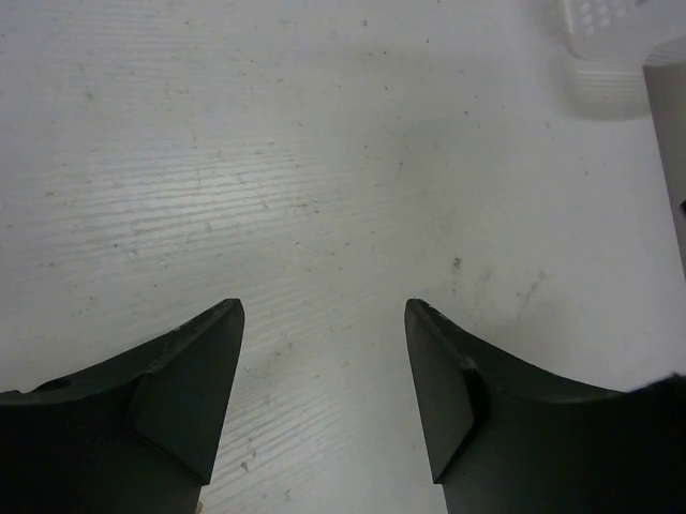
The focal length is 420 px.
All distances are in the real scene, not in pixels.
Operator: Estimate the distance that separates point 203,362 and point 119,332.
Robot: about 75 mm
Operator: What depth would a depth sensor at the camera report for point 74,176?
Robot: about 162 mm
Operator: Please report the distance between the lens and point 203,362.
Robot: about 110 mm
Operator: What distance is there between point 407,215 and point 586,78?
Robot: about 284 mm
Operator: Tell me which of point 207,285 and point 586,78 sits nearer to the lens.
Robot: point 207,285
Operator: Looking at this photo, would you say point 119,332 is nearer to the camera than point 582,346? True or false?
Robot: true
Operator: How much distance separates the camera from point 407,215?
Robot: about 255 mm
